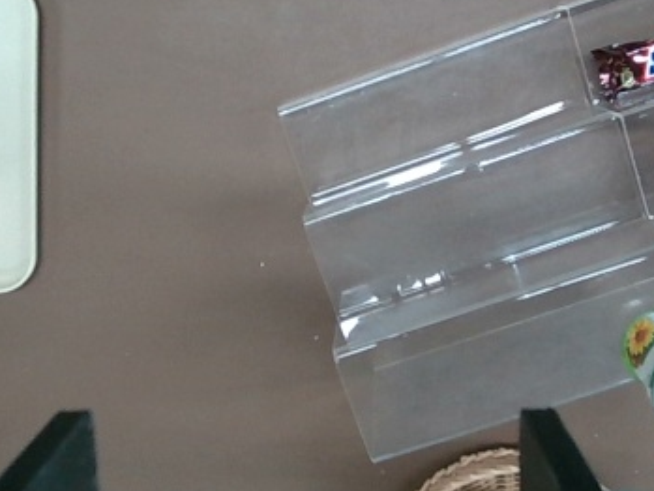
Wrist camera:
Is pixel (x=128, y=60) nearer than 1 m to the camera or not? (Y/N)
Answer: Y
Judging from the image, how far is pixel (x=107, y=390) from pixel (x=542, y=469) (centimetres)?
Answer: 58.6
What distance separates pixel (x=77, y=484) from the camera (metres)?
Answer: 0.143
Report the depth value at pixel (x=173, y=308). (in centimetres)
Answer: 63.7
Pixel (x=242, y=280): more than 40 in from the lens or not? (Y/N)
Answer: N
